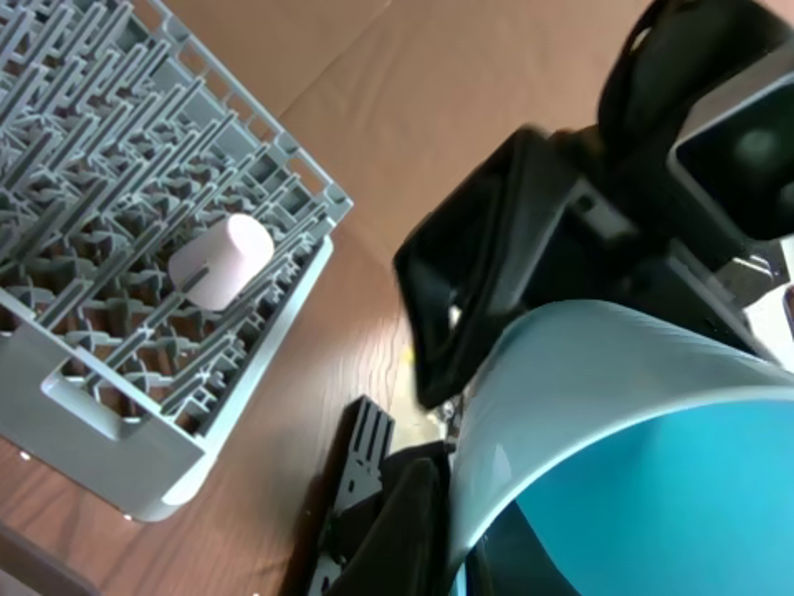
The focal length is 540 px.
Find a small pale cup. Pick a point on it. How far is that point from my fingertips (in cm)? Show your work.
Where the fingertips would meet: at (448, 489), depth ≈ 9.5 cm
Small pale cup: at (222, 260), depth ≈ 52.1 cm
Ahead = object depth - fingertip depth = 52.1 - 9.5 = 42.6 cm
Right of the fingertips ≈ -22.4 cm
Down from the fingertips ≈ -7.1 cm
Straight-line distance = sqrt(ahead^2 + right^2 + down^2) = sqrt(42.6^2 + (-22.4)^2 + (-7.1)^2) = 48.7 cm
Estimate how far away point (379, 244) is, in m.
0.985
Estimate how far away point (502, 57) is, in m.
0.819
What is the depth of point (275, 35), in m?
0.822
